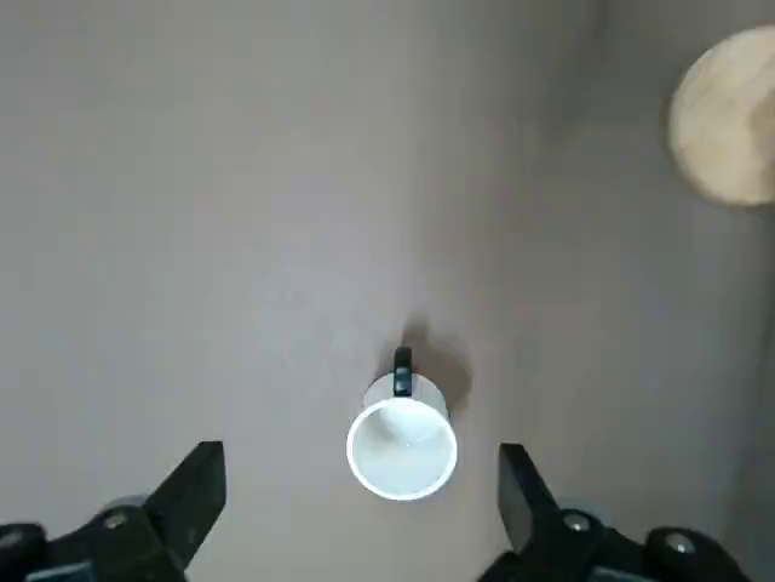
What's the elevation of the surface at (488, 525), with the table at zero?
Its height is 0.0cm.
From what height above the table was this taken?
The camera is at 45.7cm.
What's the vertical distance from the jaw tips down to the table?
The drop is 31.3cm.
